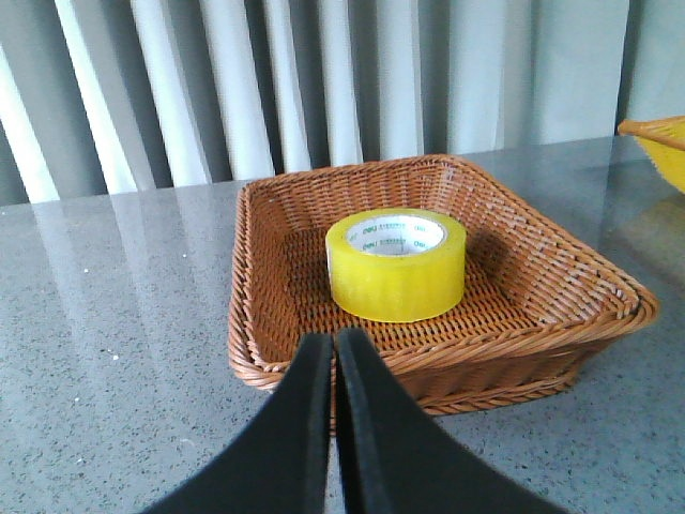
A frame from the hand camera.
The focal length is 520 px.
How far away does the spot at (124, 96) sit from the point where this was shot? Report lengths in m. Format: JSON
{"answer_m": 0.720}
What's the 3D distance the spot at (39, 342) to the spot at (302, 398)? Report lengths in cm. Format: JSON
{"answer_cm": 42.8}
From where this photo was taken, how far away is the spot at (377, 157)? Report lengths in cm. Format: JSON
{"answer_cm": 81.4}
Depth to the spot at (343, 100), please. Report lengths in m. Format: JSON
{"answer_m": 0.749}
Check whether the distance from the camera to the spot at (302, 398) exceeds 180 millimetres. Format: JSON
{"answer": false}
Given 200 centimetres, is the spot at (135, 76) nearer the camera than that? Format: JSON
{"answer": true}
